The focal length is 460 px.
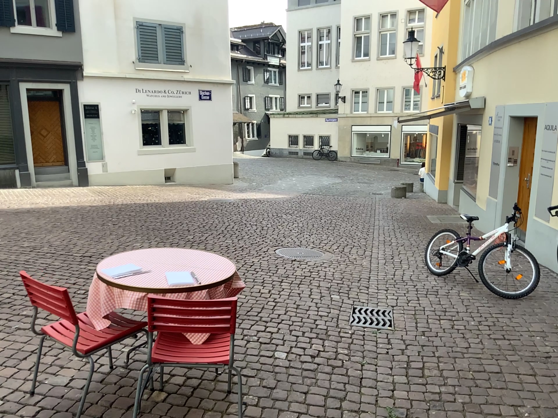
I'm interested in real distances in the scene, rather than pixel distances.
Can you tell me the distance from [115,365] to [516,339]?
10.0 feet

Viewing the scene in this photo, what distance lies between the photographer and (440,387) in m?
2.95

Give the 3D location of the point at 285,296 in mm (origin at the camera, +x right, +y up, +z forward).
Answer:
(114, -885, 4727)

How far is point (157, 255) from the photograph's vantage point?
2973mm

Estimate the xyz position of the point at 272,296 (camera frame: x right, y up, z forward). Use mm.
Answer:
(-19, -881, 4703)

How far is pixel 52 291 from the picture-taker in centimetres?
238

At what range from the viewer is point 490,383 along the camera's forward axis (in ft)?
9.90

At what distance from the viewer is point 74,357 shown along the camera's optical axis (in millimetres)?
3090

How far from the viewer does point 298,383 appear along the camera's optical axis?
9.73 ft

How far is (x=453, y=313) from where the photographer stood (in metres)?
4.35

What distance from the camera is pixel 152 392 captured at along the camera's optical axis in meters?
2.73

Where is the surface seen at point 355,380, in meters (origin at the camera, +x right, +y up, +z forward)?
(0.53, -1.12, 3.03)

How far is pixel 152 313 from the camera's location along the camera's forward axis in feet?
7.27

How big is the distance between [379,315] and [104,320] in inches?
103
